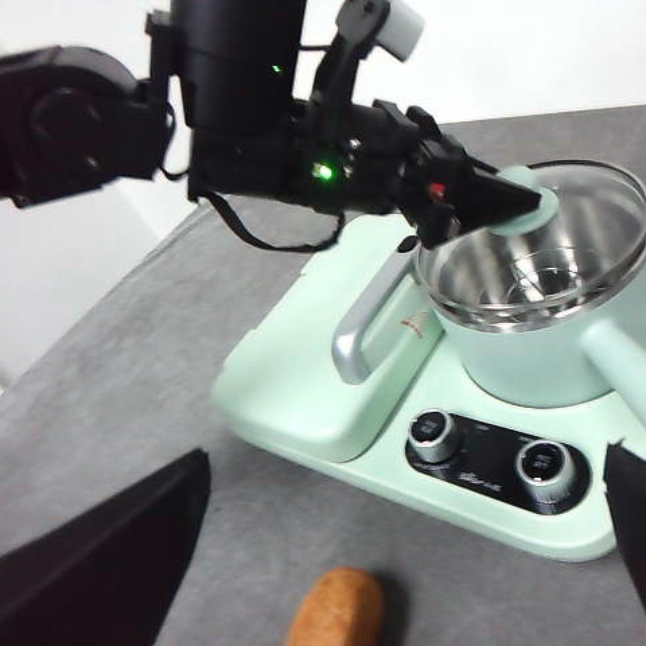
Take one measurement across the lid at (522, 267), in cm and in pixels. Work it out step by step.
Real span ≈ 15.6 cm
Opposite edges: (463, 325), (623, 170)
Span in the image = √((623 − 463)² + (325 − 170)²) = 223 px
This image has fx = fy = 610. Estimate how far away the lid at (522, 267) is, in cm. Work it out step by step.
Depth = focal length × real span ÷ span in the image = 610 × 15.6 ÷ 223 = 42.7 cm
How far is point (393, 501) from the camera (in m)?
0.442
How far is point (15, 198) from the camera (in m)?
0.298
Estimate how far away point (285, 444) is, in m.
0.480
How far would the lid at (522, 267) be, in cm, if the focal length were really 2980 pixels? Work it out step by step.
Depth = focal length × real span ÷ span in the image = 2980 × 15.6 ÷ 223 = 208.5 cm
